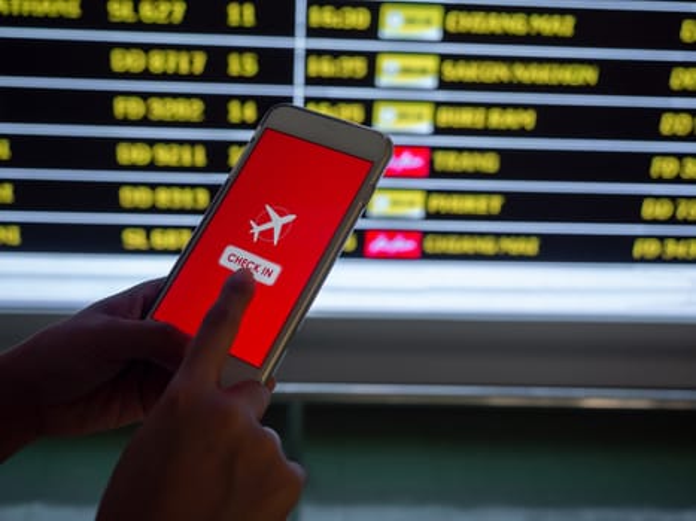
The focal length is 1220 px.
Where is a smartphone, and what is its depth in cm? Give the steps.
Location: (276, 229)
Endpoints: (222, 381), (339, 119)
Size in the image = sqrt((339 - 222)^2 + (381 - 119)^2) = 287 px
True size: about 13.6 cm
Depth = focal length * true size / size in the image = 1220 * 13.6 / 287 = 57.8 cm
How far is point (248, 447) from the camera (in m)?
0.476
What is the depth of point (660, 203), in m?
0.721
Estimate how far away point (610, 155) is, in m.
0.712
